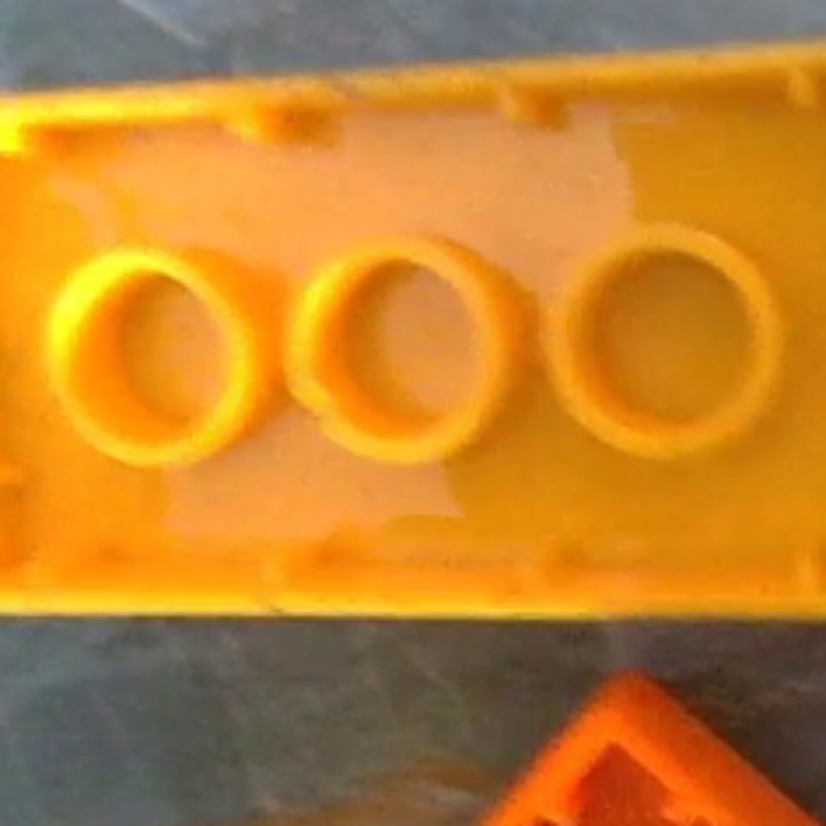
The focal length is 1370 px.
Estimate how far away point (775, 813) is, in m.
0.086
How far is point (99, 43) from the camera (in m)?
0.093
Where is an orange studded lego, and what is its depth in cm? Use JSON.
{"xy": [526, 337], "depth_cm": 8.2}
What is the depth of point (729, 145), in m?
0.077
